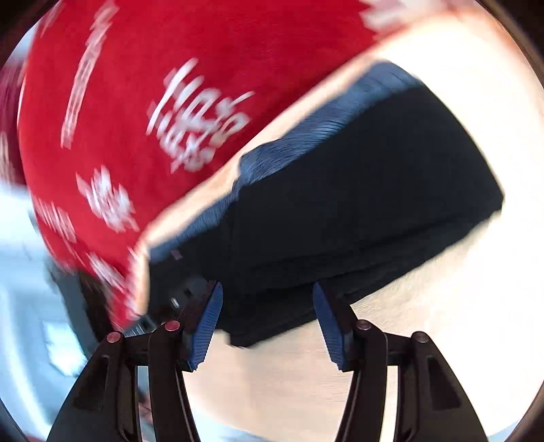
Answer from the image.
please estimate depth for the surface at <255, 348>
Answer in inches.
Close to 9.6 in.
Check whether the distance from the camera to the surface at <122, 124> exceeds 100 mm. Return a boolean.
true
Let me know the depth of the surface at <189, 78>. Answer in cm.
Roughly 18.4 cm.
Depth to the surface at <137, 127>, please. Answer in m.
The camera is 0.260 m from the surface at <137, 127>.
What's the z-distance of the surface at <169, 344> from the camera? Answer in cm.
Estimated at 6.6 cm.
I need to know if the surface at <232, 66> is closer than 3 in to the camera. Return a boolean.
false
